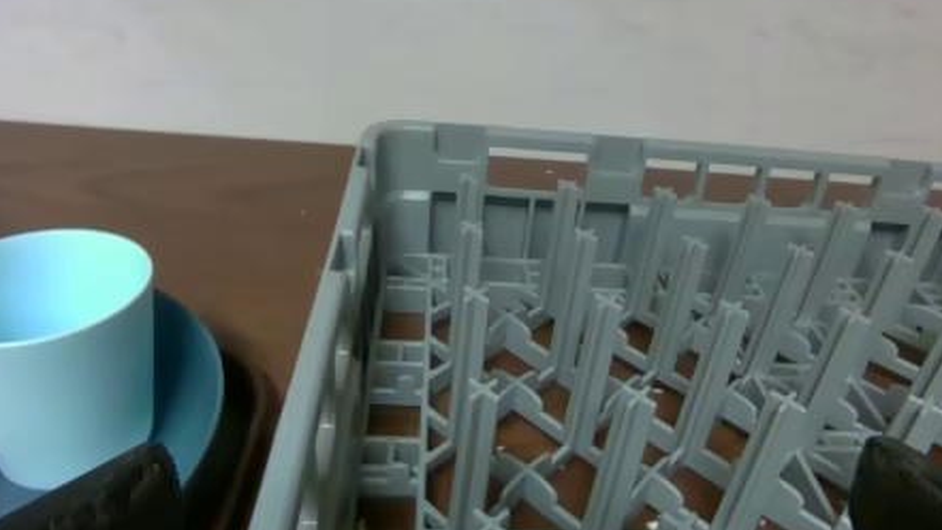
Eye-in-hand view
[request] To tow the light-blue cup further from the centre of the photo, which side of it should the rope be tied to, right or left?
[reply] Left.
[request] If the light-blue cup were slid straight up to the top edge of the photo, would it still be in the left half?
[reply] Yes.
